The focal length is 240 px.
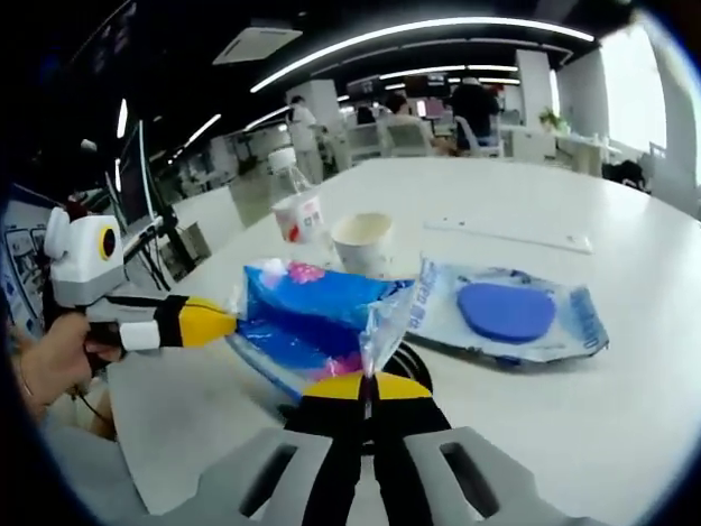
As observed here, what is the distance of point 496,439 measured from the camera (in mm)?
111

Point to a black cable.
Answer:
(413, 361)

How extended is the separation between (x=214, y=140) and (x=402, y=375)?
5940mm

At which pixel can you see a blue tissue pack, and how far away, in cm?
(307, 321), 14.5 cm

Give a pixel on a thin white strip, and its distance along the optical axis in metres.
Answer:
(512, 234), 0.307 metres

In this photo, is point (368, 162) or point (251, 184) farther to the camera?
point (251, 184)

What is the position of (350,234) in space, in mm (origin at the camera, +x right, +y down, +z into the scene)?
(0, -32, 274)

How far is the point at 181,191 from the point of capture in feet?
13.770

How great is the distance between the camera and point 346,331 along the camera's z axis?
13.0cm

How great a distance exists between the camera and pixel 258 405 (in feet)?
0.600

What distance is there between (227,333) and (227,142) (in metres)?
5.816

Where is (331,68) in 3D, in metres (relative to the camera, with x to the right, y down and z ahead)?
(-0.496, -4.381, 4.033)

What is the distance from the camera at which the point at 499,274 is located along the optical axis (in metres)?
0.239

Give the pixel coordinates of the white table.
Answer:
(617, 409)

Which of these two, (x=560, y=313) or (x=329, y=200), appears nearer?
(x=560, y=313)

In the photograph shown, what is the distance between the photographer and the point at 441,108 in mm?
2457

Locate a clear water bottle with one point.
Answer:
(298,209)

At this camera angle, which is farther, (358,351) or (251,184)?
(251,184)

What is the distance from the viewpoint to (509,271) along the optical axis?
0.238m

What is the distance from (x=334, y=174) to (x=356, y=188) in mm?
3122

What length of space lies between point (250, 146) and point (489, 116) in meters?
4.865

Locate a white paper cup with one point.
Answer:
(362, 240)

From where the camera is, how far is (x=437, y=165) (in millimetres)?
719
